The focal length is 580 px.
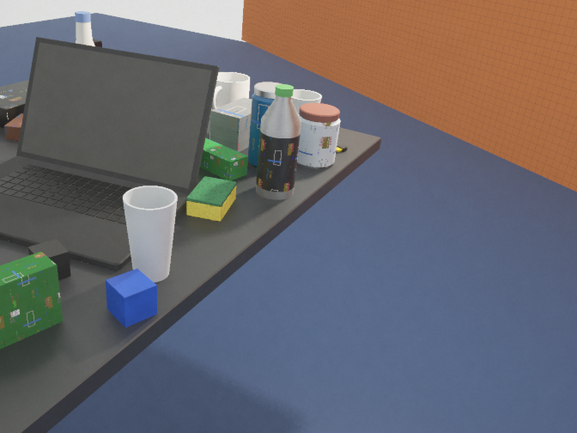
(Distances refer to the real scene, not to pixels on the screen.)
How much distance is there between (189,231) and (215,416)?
884 millimetres

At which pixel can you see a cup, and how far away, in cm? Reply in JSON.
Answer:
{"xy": [150, 228], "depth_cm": 71.0}

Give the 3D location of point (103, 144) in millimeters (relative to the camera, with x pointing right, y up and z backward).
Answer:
(-323, 125, -998)

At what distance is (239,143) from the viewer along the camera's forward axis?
1171 millimetres

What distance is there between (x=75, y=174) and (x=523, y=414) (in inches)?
56.49

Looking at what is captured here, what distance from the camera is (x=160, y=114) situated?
0.973 m

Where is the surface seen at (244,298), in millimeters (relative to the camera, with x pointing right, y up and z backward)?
(-159, -294, -2079)

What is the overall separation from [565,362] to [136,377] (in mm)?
1374

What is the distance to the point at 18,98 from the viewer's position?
47.89 inches

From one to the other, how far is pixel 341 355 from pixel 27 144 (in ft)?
3.936

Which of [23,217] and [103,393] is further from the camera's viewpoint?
[103,393]

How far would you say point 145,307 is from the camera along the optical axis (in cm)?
68.2

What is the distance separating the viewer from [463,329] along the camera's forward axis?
2.057 m

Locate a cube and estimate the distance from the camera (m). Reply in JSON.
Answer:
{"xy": [131, 297], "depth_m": 0.660}

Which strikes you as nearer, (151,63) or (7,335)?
(7,335)

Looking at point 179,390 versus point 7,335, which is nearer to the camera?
point 7,335

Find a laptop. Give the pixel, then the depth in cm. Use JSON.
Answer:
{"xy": [90, 149], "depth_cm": 100.3}

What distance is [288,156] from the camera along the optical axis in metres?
0.974

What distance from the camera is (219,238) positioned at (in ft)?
2.867

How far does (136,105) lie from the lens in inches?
38.64
